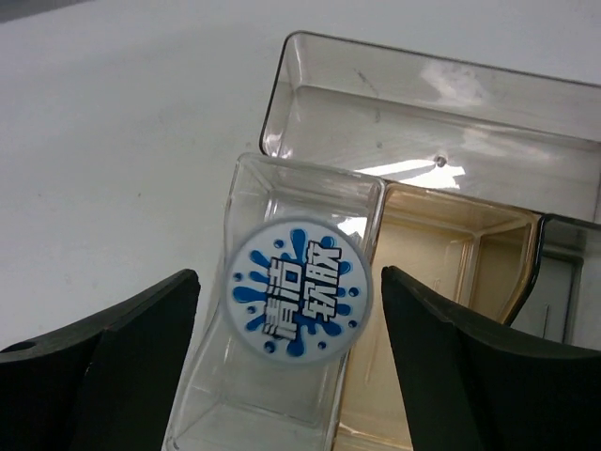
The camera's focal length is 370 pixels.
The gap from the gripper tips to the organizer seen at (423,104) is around 18.1 centimeters.
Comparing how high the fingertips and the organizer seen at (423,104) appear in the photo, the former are lower.
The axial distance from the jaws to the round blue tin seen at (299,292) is 0.9 centimeters.
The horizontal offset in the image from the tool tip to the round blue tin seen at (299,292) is 0.4 centimeters right.
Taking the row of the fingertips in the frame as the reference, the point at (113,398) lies below it.
